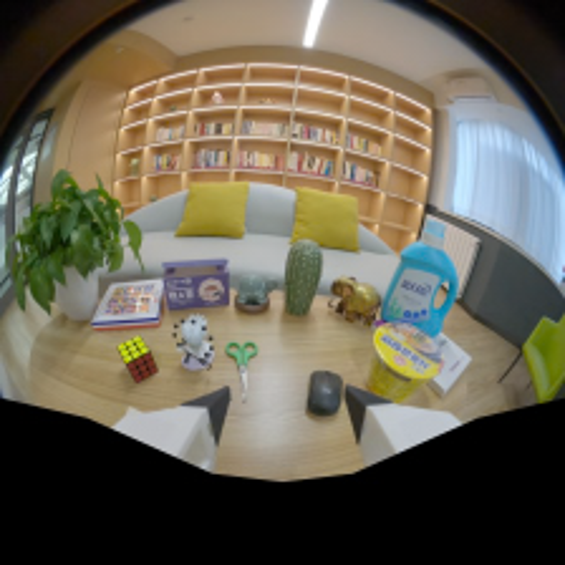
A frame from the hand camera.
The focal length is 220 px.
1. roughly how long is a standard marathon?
about 42 km
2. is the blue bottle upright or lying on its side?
The blue bottle is standing upright.
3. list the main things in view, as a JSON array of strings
["leafy plant in white pot", "book", "purple box", "puzzle cube", "black and white figurine", "scissors", "teal-grey ornament", "green cactus-shaped object", "gold elephant figurine", "computer mouse", "yellow tub", "blue bottle", "sofa", "cushions", "bookshelf", "green chair"]
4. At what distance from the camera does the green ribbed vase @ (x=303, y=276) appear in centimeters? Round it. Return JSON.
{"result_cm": 50}
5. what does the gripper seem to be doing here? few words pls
tabletop pick-up, nothing grasped yet
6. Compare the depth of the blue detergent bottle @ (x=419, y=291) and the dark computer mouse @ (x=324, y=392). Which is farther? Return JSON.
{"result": "blue detergent bottle"}
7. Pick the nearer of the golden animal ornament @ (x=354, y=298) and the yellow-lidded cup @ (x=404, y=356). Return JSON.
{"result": "yellow-lidded cup"}
